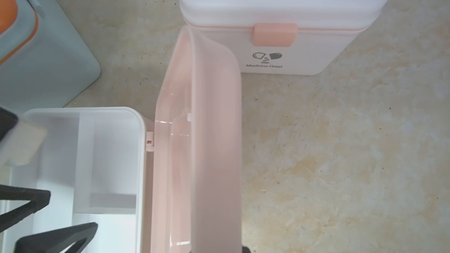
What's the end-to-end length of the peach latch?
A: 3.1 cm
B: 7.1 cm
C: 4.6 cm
C
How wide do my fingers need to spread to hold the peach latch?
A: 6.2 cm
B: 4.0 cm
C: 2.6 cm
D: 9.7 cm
C
